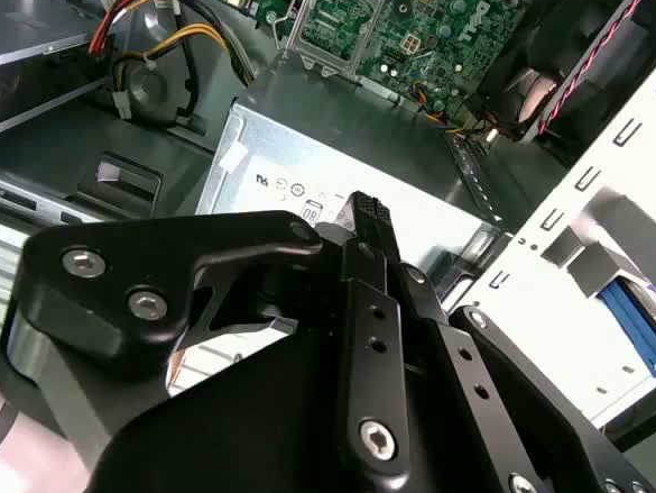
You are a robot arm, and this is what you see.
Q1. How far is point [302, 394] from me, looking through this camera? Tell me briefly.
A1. The depth of point [302, 394] is 7.5 cm.

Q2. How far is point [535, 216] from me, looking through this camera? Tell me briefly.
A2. The depth of point [535, 216] is 19.3 cm.

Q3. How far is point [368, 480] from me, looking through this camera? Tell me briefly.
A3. The depth of point [368, 480] is 5.8 cm.

